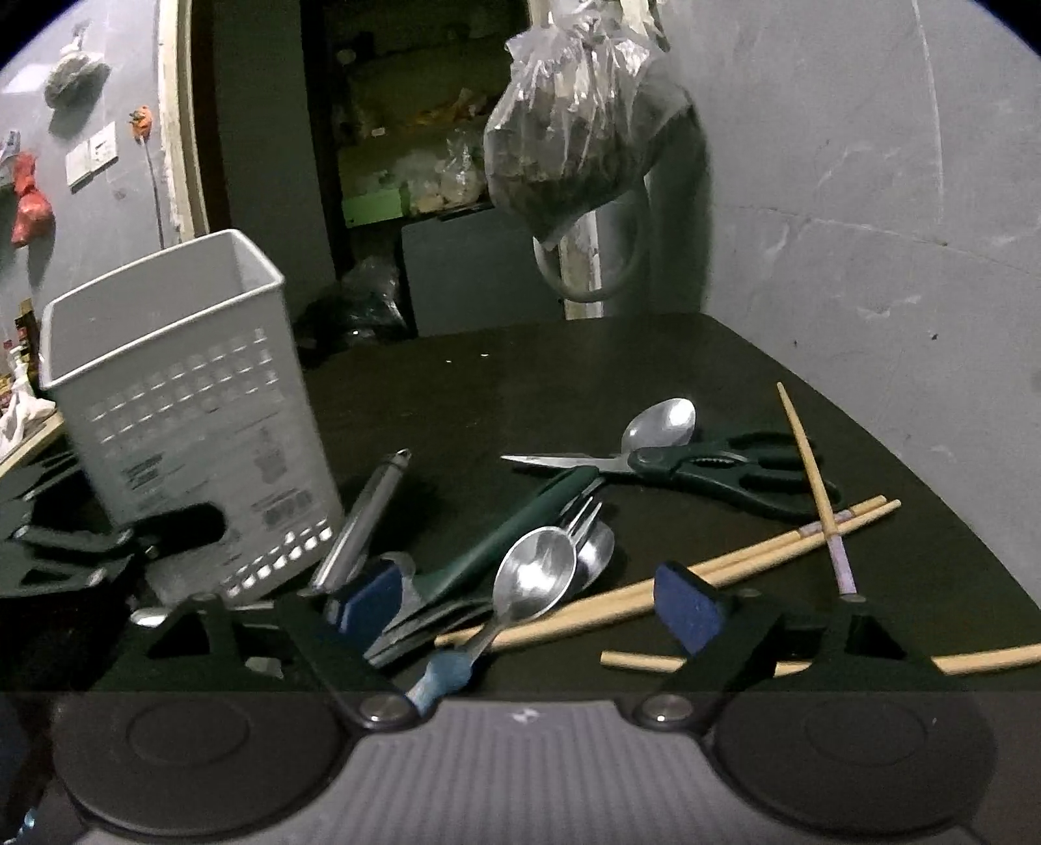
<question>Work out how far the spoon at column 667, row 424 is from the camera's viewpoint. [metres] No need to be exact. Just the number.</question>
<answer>0.28</answer>
